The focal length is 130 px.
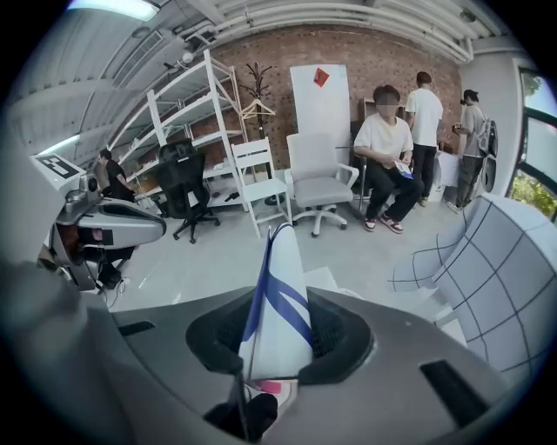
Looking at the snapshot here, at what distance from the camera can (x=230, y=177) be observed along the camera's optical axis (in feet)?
7.090

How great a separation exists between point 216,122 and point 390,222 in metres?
2.599

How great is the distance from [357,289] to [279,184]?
1.031m

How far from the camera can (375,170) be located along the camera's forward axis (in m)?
0.901

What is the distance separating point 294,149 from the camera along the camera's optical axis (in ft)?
3.704

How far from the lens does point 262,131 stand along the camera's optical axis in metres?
1.352

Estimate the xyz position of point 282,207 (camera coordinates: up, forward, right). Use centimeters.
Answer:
(20.3, 169.7, 4.9)

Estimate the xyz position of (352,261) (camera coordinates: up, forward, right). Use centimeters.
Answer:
(-28.6, 89.1, 54.7)

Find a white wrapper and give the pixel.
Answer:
[278,268]

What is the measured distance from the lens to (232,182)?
85.44 inches

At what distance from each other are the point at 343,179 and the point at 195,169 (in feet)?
4.910

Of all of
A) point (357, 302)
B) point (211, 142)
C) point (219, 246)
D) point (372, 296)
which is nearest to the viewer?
point (357, 302)

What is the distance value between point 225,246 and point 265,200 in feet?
3.047

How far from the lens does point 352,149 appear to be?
114.5cm

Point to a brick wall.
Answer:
(287,53)

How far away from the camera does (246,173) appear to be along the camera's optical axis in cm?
204.6

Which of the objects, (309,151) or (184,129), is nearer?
(309,151)

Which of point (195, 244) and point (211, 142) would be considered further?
point (211, 142)

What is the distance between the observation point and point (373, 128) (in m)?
0.810

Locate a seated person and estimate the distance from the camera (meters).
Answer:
[387,152], 0.884 meters
